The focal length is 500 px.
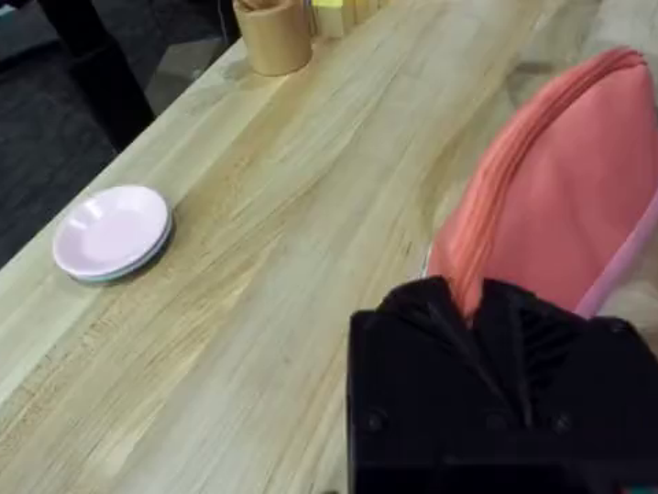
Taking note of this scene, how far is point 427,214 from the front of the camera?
12.87 inches

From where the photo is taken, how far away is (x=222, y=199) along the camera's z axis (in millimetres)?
367

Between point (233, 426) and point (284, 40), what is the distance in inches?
12.69

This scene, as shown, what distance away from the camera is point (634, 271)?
0.28 meters

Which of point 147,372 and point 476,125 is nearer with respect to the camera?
point 147,372

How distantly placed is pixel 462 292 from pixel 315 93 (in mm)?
288

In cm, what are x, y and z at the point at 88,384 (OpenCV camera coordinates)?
(-13.8, 7.9, 28.8)

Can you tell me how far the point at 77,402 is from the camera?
282mm

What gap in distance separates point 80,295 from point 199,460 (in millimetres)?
147

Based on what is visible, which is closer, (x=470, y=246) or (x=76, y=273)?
(x=470, y=246)

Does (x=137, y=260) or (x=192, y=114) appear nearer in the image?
(x=137, y=260)

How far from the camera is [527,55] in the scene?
417 mm

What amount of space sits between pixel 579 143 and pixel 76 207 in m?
0.32

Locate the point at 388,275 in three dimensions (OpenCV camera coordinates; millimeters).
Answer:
(36, 17, 302)

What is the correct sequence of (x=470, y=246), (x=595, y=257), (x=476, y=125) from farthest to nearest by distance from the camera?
(x=476, y=125)
(x=595, y=257)
(x=470, y=246)

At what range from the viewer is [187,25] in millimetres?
2350

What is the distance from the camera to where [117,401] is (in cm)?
27.9

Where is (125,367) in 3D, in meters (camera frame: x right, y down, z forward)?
(-0.118, 0.070, 0.292)

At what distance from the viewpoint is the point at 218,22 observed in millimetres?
2314

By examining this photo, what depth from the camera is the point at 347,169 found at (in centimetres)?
36.6

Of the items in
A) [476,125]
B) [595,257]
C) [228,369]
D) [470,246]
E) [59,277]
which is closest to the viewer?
[470,246]

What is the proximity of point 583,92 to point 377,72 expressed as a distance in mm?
232

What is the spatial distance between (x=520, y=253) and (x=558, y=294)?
0.089 feet
